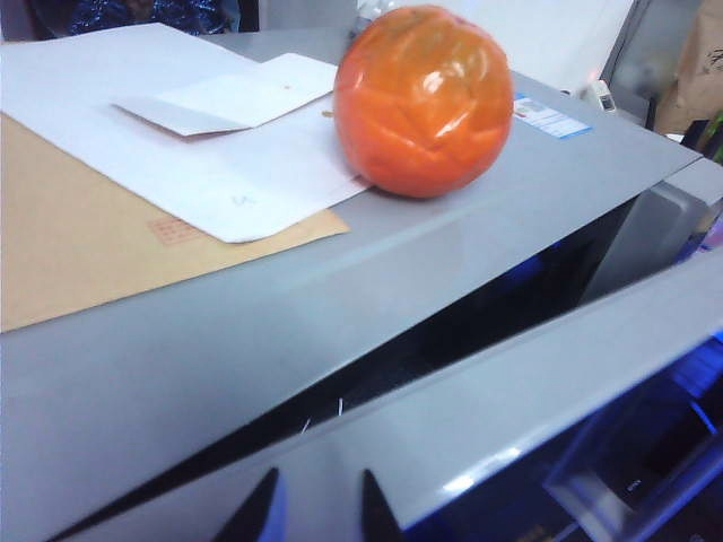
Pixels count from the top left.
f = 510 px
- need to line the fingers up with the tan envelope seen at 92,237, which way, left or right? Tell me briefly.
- Left, that's it.
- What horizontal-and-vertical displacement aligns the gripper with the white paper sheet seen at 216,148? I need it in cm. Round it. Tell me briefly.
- Slide 6 centimetres to the left and 2 centimetres up.
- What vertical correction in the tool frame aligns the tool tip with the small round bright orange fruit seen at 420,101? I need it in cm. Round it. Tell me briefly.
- 4 centimetres up in the wrist view.
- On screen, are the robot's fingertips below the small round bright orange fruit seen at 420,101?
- Yes.
